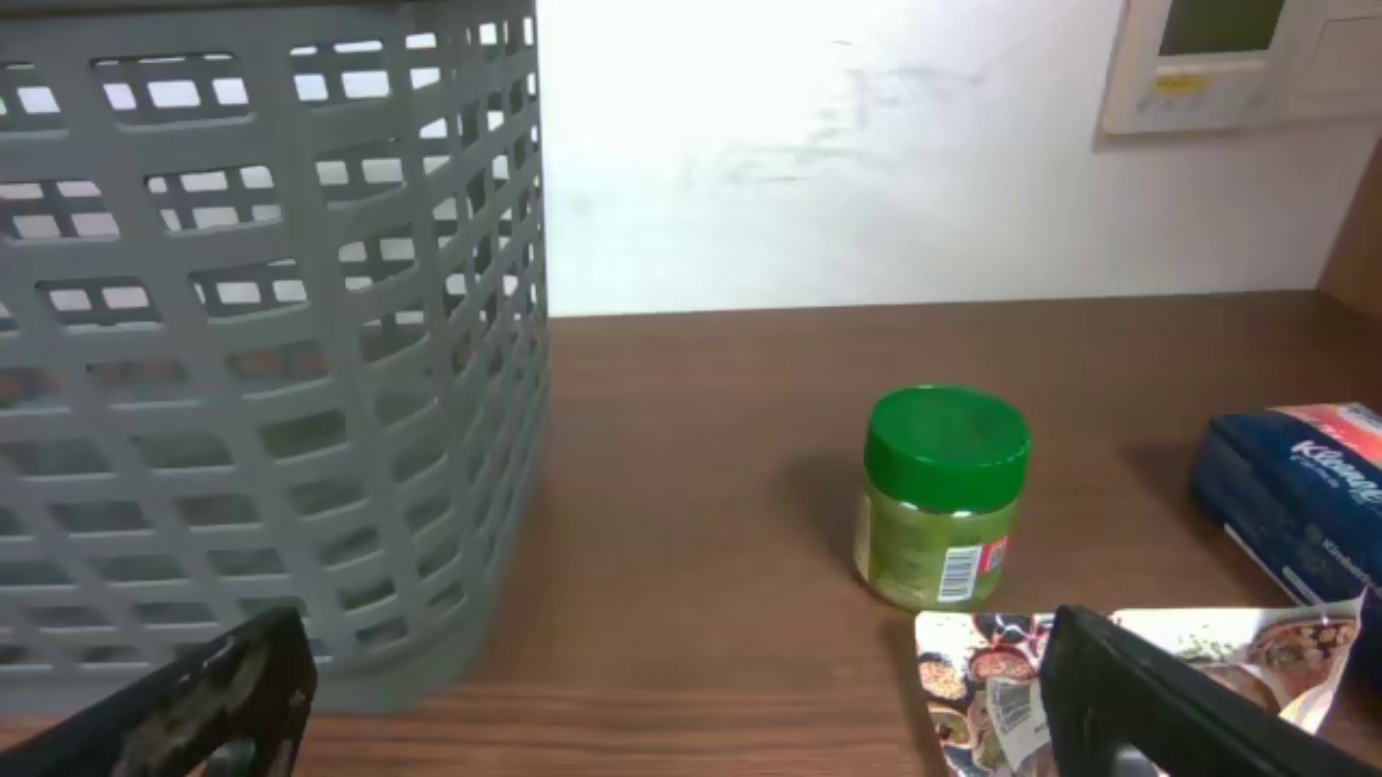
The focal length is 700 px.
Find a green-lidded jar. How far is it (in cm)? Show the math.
Position in the image: (946, 445)
Endpoints: (864, 488), (1016, 509)
Apparent span = √((1016 − 864)² + (509 − 488)²) = 153 px
Physical span ≈ 6.0 cm
Depth = focal length × physical span ÷ apparent span = 700 × 6.0 ÷ 153 = 27.5 cm
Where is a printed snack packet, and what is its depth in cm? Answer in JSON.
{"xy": [1268, 650], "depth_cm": 22.6}
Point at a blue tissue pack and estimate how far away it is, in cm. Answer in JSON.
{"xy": [1288, 460], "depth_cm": 31.2}
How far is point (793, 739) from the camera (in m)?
0.262
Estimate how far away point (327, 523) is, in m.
0.212
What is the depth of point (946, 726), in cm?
25.4
